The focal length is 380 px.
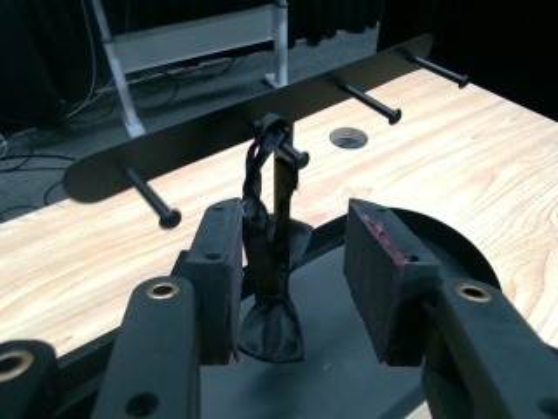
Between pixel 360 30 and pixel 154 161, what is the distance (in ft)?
8.167

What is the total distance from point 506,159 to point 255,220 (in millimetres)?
405

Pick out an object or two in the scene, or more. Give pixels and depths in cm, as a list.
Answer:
- small black pouch [269,329]: 24.5 cm

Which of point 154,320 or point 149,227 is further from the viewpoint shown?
point 149,227

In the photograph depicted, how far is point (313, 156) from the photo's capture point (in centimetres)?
46.9

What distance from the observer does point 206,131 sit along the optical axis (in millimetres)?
176

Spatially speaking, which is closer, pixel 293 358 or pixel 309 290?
pixel 293 358

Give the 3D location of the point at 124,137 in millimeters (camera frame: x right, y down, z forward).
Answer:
(-666, -312, 1587)

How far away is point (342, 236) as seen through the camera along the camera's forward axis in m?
0.371

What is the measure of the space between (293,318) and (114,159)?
155mm

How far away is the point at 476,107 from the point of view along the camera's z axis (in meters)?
0.548

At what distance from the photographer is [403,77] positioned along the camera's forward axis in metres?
0.610

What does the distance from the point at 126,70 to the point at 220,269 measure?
1639mm

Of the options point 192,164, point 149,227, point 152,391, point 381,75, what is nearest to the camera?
point 152,391

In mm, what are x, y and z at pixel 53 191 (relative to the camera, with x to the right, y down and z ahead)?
(-836, -68, 1342)

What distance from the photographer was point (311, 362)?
288 millimetres

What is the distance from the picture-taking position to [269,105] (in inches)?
7.55

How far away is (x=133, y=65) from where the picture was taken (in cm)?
148.2
